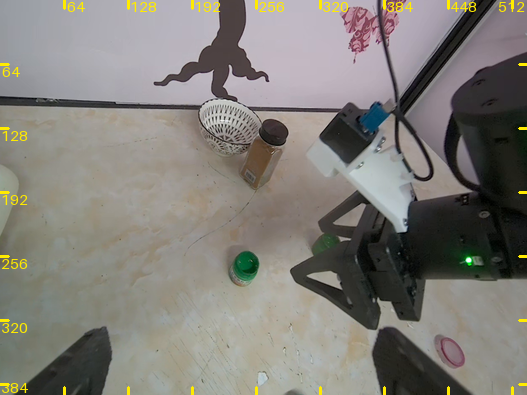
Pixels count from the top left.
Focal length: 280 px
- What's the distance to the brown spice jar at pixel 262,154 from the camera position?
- 16.8 inches
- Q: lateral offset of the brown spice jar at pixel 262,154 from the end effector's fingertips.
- right by 1.4 inches
